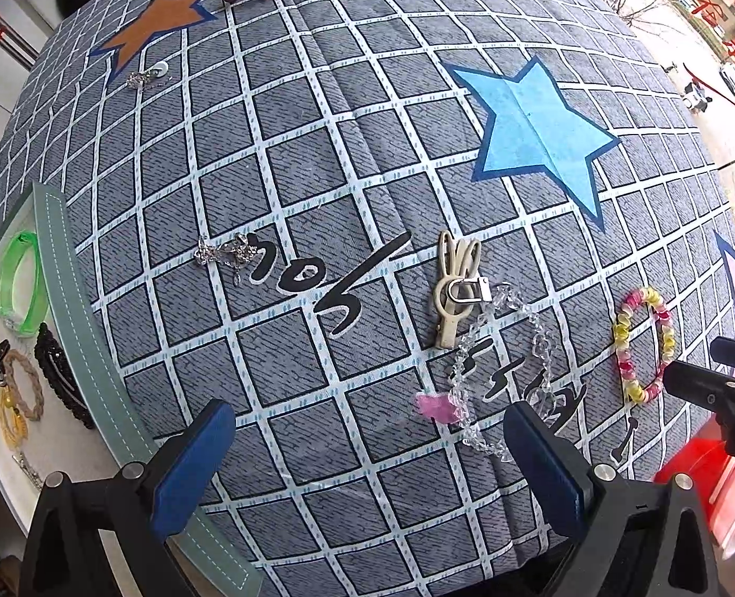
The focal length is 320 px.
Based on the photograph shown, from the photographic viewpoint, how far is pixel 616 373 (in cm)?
15.0

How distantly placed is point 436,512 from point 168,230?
0.21 meters

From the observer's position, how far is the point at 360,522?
0.453 feet

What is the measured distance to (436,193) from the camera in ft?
0.51

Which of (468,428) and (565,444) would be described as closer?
(565,444)

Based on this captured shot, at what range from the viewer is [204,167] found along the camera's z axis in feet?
0.51

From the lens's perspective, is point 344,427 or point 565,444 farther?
point 344,427

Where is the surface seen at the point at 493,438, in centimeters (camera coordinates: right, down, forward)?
(6.4, 7.0, 14.4)

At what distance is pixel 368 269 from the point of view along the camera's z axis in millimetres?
152

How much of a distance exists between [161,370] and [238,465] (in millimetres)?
64

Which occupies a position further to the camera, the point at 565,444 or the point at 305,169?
the point at 305,169

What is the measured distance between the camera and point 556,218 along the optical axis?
0.516 ft

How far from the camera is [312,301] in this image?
0.490 ft

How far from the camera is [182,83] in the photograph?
0.527 feet

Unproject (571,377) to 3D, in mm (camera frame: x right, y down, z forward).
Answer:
(112, 42, 149)

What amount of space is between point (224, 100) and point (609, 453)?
1.065ft

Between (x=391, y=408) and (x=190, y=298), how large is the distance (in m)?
0.11

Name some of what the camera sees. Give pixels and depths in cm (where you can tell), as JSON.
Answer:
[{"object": "cream hair clip", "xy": [452, 287], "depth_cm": 14.9}, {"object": "orange star", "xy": [159, 26]}, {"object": "green bangle", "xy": [23, 284]}, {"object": "clear chain", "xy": [501, 365]}, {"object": "black braided band", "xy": [62, 376]}, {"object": "tangled silver necklace", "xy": [226, 254]}]
